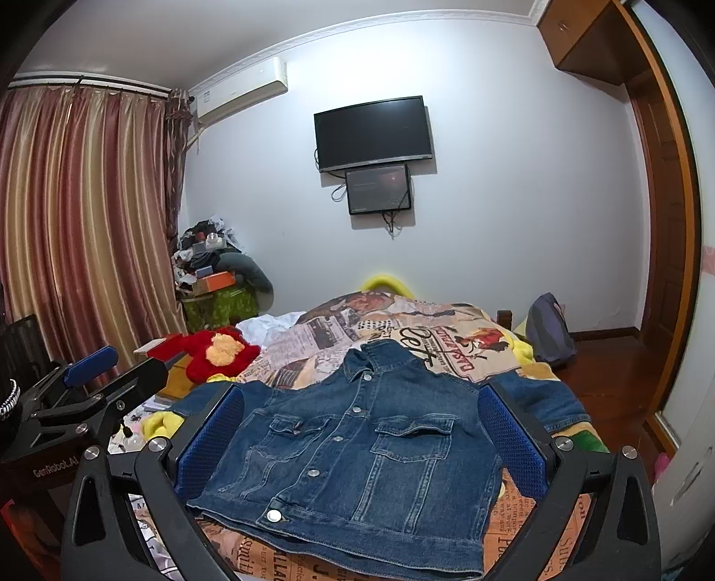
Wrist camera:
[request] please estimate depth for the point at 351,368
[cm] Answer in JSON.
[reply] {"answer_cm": 63.7}
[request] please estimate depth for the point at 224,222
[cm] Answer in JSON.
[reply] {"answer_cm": 207.0}
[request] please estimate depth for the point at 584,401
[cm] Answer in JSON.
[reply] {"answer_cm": 99.9}
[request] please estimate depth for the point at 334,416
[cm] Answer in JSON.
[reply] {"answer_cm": 49.9}
